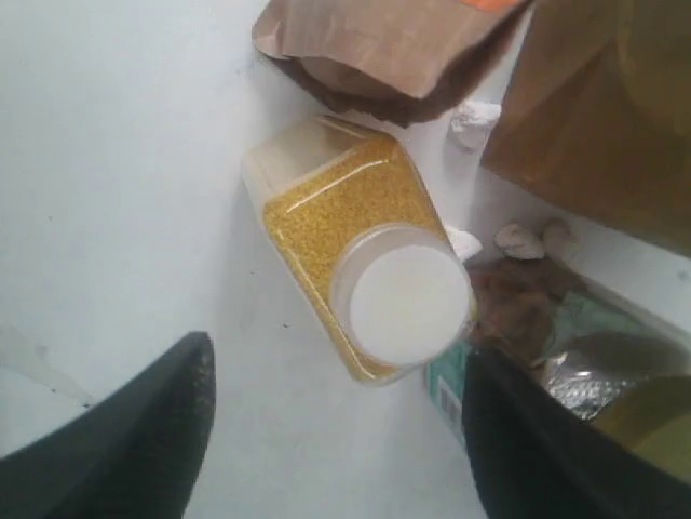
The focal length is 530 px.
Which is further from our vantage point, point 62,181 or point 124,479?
point 62,181

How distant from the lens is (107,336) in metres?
0.29

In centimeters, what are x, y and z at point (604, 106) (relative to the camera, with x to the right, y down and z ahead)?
(11.6, -5.8, 24.0)

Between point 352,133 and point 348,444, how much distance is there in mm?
230

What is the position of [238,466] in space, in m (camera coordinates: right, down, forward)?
(-0.065, 0.142, 0.329)

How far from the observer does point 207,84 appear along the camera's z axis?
0.27 metres

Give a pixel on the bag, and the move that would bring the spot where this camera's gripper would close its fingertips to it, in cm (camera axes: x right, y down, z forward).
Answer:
[604,119], offset (11.6, -8.3, 11.8)

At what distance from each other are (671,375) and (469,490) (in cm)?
22.5

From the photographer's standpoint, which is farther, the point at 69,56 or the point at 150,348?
the point at 150,348

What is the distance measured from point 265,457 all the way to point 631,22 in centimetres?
30.6

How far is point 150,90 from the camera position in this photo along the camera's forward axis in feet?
0.87

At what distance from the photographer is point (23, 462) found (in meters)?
0.07

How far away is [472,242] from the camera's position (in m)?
0.31

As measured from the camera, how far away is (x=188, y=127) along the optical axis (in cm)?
27.3

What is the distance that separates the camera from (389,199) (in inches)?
6.66

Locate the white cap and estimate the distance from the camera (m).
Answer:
(408, 302), 0.150 m

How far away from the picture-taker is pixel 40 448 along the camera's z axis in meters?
0.07

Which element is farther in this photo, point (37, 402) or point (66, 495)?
point (37, 402)

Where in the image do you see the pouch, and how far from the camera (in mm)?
(378,53), 152 mm

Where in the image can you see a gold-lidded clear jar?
(633, 406)

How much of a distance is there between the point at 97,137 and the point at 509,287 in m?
0.22
